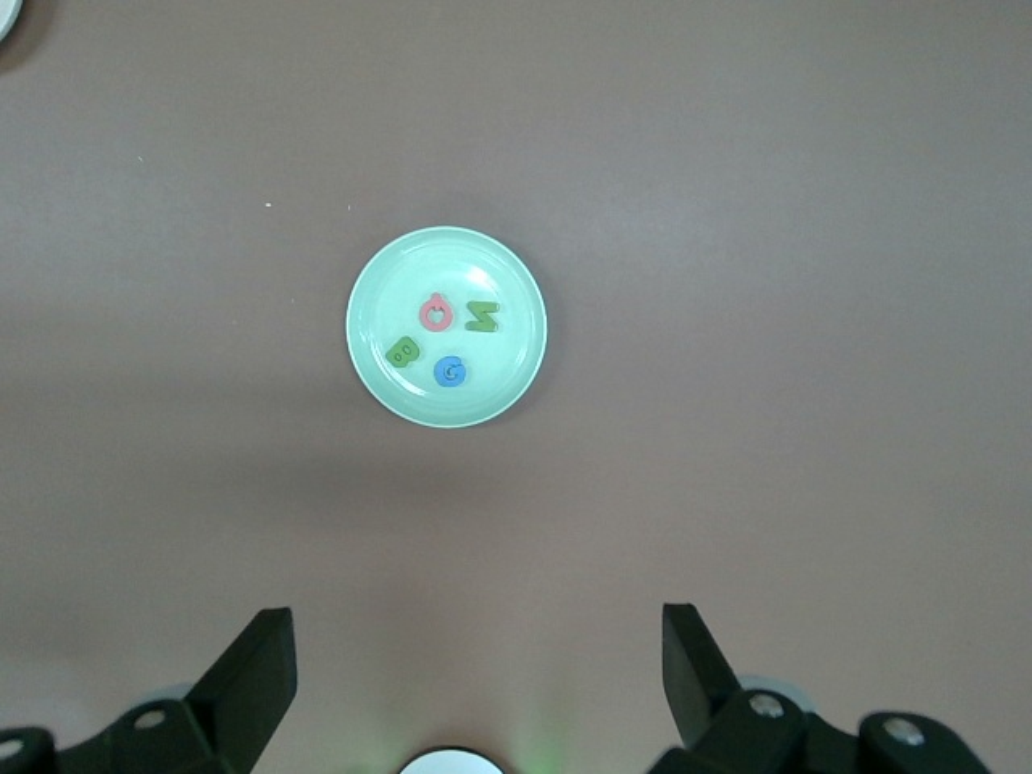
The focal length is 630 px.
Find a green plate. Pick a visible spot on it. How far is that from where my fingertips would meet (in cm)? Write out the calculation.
Where the fingertips would meet: pixel (478, 616), depth ≈ 16.4 cm
Green plate: pixel (445, 329), depth ≈ 63.6 cm
Forward = object depth - fingertip depth = 63.6 - 16.4 = 47.2 cm
Right of the fingertips ≈ -6.4 cm
Down from the fingertips ≈ -12.1 cm
Total distance = sqrt(forward^2 + right^2 + down^2) = sqrt(47.2^2 + (-6.4)^2 + (-12.1)^2) = 49.1 cm
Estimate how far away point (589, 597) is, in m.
0.68
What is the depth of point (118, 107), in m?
0.61
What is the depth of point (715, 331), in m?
0.64
